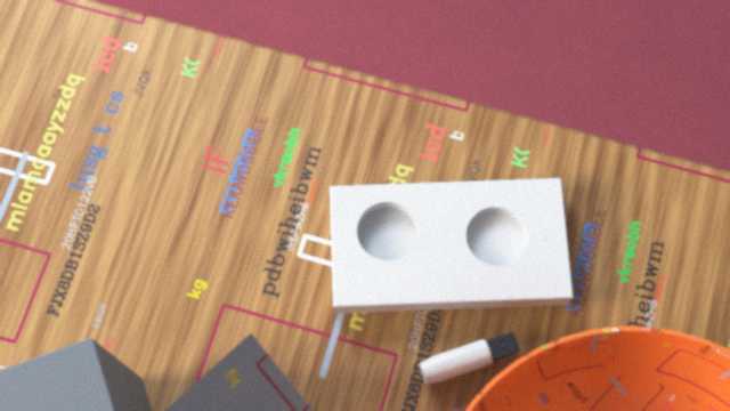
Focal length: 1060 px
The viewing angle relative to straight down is 18°.
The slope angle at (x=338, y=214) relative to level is 1°.
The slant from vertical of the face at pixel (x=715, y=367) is 13°.
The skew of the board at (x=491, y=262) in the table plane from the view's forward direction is 87°.
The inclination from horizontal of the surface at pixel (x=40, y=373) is 0°.
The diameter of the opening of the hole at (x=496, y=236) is 26 millimeters.
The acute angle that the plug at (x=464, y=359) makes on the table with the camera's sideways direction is 19°.
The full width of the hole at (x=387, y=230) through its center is 26 millimeters.
